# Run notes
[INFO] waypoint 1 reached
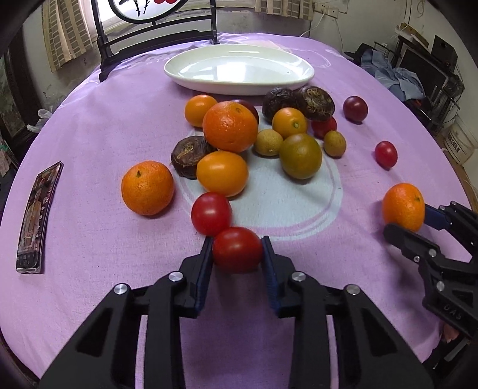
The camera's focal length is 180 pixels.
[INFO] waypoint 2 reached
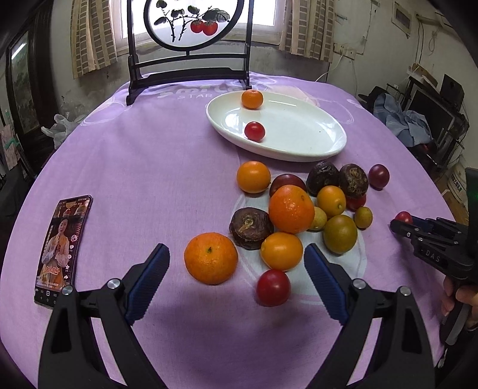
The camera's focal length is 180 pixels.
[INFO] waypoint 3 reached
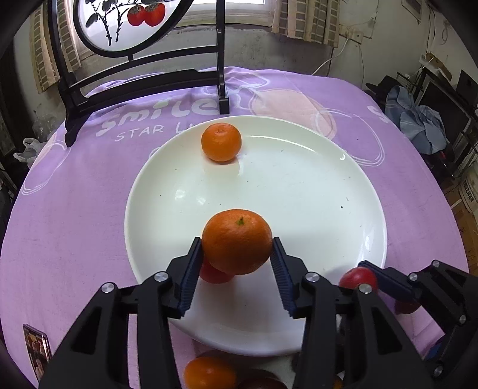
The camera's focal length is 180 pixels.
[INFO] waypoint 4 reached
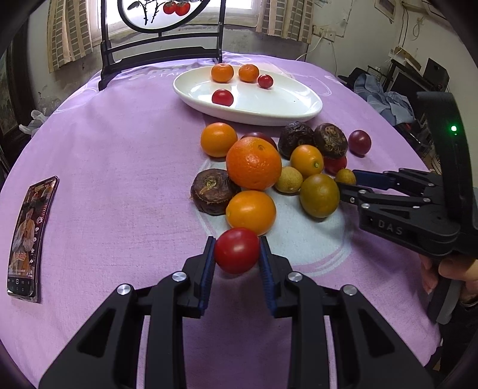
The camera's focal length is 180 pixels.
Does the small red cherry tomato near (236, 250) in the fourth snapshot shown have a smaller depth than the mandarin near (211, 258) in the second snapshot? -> Yes
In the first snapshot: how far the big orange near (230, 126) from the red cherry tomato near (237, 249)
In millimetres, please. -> 83
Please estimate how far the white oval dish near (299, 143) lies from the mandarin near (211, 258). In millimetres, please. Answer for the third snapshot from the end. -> 240
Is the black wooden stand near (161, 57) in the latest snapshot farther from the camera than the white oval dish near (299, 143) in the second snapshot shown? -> Yes
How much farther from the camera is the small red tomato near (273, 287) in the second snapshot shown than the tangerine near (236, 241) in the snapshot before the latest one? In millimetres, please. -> 29
